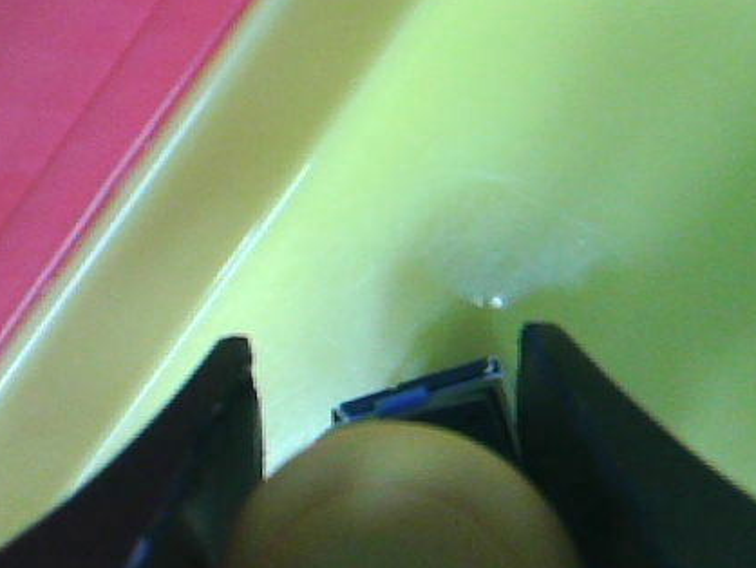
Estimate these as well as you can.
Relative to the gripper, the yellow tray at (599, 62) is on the right.
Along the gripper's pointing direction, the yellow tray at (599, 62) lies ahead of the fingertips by 6.7 centimeters.
